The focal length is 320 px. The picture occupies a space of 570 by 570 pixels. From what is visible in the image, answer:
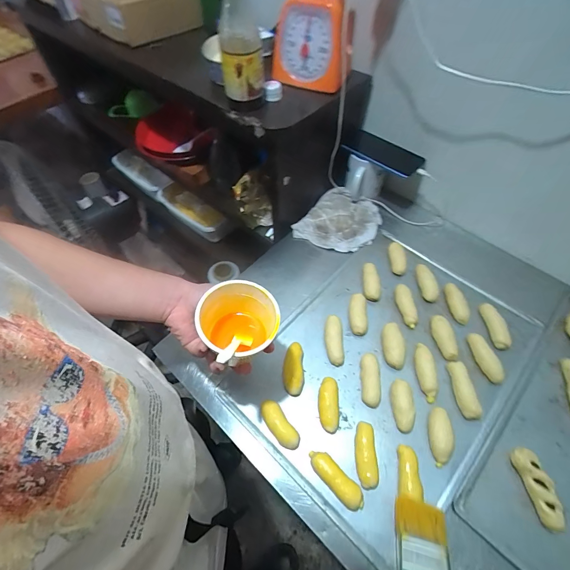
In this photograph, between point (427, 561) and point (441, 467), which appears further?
point (441, 467)

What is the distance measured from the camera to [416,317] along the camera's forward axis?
526mm

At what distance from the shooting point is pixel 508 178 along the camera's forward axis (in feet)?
1.81

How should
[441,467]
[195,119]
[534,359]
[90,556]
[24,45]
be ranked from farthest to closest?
[24,45], [195,119], [534,359], [441,467], [90,556]

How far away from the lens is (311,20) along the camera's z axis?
49.9 cm

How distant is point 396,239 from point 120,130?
0.99 metres

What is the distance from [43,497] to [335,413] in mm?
354

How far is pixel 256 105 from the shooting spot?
1.715 ft

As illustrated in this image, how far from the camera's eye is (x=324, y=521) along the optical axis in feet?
1.34

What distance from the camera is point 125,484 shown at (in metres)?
0.23

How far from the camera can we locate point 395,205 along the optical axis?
2.314 feet

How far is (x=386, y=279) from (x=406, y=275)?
0.04m

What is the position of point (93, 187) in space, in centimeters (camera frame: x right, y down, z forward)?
(-74.3, -37.7, 124.7)

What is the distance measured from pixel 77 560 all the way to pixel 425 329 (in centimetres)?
50.1

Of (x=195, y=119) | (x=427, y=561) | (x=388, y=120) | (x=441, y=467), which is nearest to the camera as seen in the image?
(x=427, y=561)

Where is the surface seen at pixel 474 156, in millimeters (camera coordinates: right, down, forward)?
(328, -222, 557)

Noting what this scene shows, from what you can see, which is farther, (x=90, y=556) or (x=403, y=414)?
(x=403, y=414)

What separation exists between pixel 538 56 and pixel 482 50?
3.73 inches

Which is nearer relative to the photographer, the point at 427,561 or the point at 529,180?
the point at 427,561

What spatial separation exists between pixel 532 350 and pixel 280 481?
437 mm

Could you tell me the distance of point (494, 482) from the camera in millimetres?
419

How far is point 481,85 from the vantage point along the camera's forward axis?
449 mm

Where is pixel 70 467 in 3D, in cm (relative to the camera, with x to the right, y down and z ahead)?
(-13.4, 11.4, 20.1)
